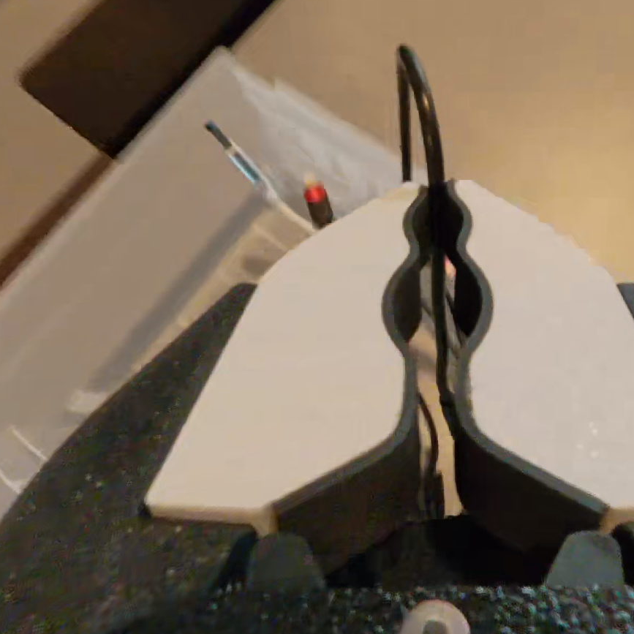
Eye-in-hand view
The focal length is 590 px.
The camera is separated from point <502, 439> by 0.069 m.
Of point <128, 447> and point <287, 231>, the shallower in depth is point <128, 447>.
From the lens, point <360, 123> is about 0.367 m away.
